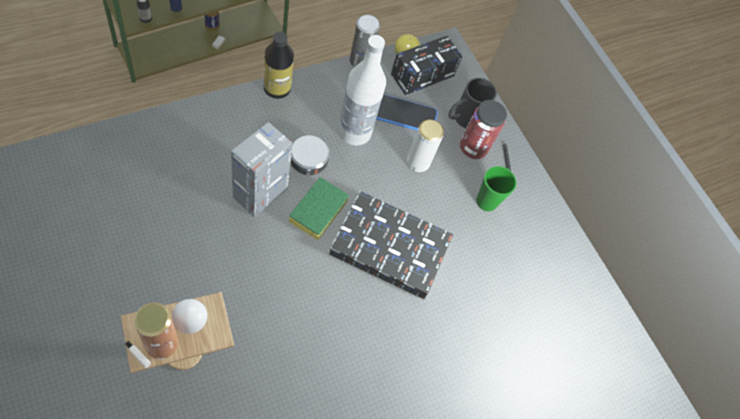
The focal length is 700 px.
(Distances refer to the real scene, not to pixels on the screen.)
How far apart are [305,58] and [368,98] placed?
1469mm

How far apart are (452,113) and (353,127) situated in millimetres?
233

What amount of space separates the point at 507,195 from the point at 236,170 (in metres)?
0.554

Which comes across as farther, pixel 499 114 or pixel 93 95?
pixel 93 95

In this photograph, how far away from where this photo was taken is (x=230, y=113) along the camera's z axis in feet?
5.076

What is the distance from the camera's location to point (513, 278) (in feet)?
4.813

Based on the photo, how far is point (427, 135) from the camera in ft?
4.714

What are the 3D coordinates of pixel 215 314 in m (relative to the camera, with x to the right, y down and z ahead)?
(-0.265, 0.181, 1.204)

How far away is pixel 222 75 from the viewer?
8.856 feet

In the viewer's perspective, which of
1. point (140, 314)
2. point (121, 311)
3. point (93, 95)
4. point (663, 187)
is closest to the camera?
point (140, 314)

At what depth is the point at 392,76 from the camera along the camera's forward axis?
1663 millimetres

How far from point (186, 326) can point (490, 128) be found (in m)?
0.744

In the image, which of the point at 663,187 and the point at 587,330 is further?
the point at 663,187

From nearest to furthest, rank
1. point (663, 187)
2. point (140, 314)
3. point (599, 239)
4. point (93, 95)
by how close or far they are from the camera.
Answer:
1. point (140, 314)
2. point (663, 187)
3. point (599, 239)
4. point (93, 95)

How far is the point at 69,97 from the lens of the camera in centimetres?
255.0

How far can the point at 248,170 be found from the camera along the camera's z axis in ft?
4.253

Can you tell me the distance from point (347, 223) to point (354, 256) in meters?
0.074

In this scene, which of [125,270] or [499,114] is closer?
[125,270]

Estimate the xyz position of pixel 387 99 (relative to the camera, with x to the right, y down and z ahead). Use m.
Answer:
(0.041, -0.256, 1.622)

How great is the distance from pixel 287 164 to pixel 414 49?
450 mm

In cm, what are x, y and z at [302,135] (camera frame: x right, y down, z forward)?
(-15.0, -16.3, 154.9)

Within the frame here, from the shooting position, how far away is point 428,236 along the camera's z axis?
1.441m

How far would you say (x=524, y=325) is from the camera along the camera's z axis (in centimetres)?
142.3
